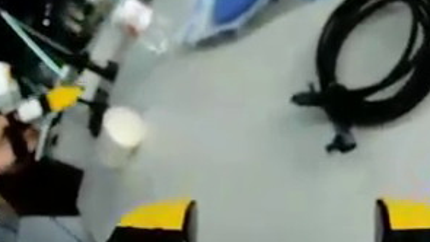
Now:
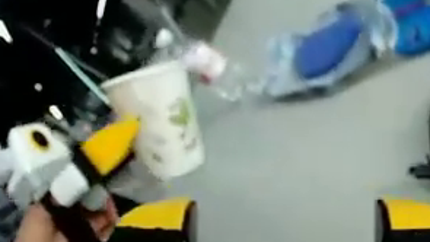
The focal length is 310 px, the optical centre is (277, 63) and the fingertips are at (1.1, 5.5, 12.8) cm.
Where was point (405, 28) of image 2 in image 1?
out of view
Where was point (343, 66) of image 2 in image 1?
[252, 9]
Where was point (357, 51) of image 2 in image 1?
out of view
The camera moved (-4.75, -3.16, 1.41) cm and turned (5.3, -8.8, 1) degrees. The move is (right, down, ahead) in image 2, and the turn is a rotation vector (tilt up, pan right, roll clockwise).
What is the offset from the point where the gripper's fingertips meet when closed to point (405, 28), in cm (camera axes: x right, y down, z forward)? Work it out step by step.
Match in image 1: out of view, so can't triangulate
Depth ≈ 27.3 cm
Right of the camera ≈ 12.1 cm
Down from the camera ≈ -3.3 cm
Offset = (right, down, depth) − fingertips = (12.1, -3.3, 27.3) − (1.1, 5.5, 12.8) = (11.0, -8.8, 14.5) cm
Between the fingers? no
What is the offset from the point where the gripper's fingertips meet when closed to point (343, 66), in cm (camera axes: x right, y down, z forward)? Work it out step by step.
Match in image 1: (252, 9)
Lens distortion: small
Without the rotation = (252, 9) rotated by (-5.3, 8.8, -1) degrees = (299, 38)
Parallax in x = 299 − 343 = -44 px
Pixels from centre = 299 − 277 = 22 px
Depth = (focal length × move right − pixels from centre × move ahead) / parallax = (310 × (-4.75) − 22 × 1.41) / (-44) = (-1472.5 − 31.02) / (-44) = -1503.52 / (-44) = 34.2 cm
Right of the camera = (x − centre x) × depth / focal length = (343 − 277) × 34.2 / 310 = 7.3 cm
Down from the camera = (y − centre y) × depth / focal length = (66 − 63) × 34.2 / 310 = 0.3 cm
Offset = (right, down, depth) − fingertips = (7.3, 0.3, 34.2) − (1.1, 5.5, 12.8) = (6.2, -5.2, 21.4) cm
Between the fingers? no
